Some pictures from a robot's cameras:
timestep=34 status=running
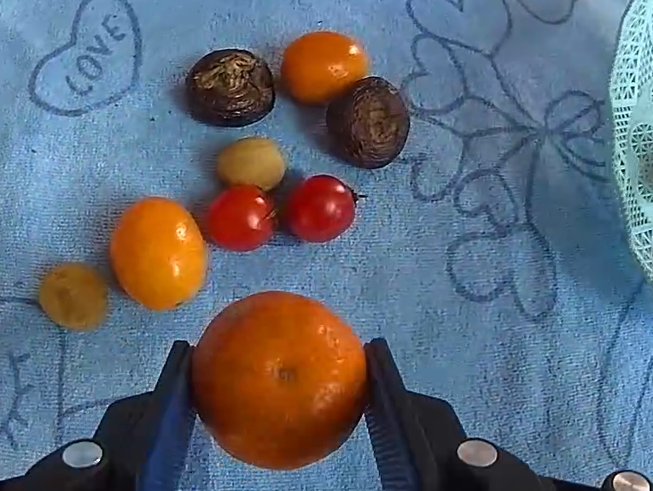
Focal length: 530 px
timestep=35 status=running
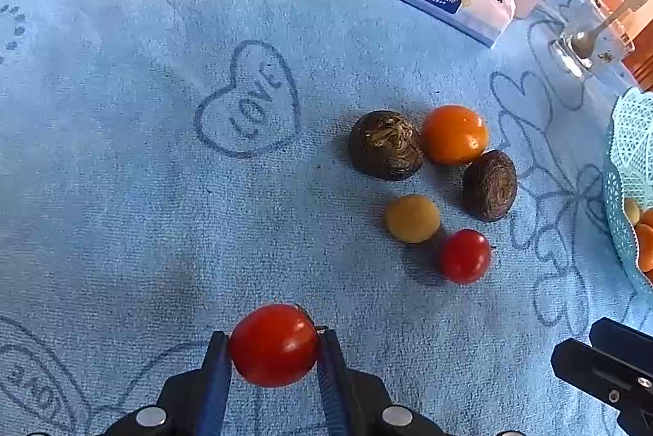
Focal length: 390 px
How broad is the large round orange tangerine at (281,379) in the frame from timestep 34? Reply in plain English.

The large round orange tangerine at (281,379) in the frame from timestep 34 measures 0.038 metres across.

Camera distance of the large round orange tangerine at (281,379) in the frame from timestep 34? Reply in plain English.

The photo places the large round orange tangerine at (281,379) in the frame from timestep 34 at a depth of 0.101 metres.

